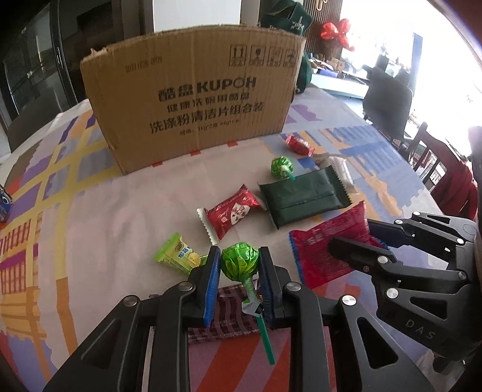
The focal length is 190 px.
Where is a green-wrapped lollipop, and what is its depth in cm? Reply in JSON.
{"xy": [282, 165], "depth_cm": 19.1}
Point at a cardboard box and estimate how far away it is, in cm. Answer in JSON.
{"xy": [168, 94], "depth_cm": 14.3}
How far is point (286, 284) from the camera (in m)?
0.08
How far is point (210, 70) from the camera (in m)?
0.14
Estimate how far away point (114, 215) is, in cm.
16.8
